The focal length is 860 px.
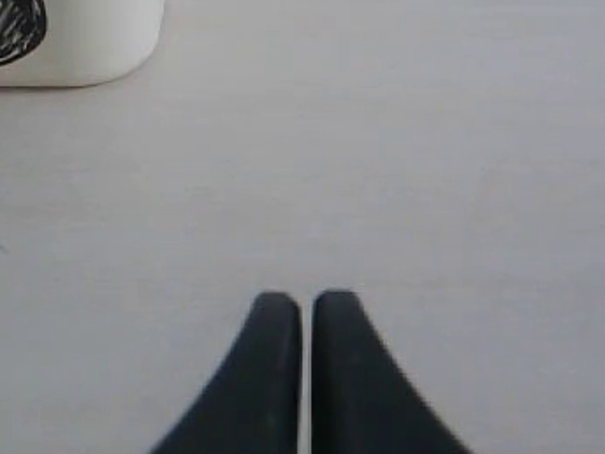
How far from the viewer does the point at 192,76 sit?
1.604 ft

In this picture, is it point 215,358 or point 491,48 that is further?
point 491,48

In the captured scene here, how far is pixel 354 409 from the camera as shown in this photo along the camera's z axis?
0.088m

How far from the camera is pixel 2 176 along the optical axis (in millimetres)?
419

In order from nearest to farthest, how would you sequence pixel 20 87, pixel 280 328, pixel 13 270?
pixel 280 328 → pixel 13 270 → pixel 20 87

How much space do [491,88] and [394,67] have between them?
0.189 ft

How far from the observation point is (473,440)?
31.9 cm

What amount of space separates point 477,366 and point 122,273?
151 millimetres

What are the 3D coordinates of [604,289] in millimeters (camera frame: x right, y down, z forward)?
(129, 26, 375)

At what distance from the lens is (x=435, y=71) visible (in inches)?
19.76

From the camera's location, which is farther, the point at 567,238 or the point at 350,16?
the point at 350,16

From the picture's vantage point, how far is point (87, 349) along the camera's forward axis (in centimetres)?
34.4

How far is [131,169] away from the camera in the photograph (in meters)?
0.425

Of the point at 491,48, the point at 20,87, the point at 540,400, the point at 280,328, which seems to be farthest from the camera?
the point at 491,48

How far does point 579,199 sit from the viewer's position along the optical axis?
41.8 cm

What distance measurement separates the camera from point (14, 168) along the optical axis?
1.391ft

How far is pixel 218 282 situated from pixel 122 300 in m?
0.040

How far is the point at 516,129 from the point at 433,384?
0.587ft

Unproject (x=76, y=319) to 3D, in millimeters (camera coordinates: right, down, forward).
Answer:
(-90, 36, 355)

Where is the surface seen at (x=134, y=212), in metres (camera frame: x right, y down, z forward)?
(-0.077, -0.007, 0.403)

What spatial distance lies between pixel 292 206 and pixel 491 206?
3.72 inches

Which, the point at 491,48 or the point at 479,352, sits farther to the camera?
the point at 491,48
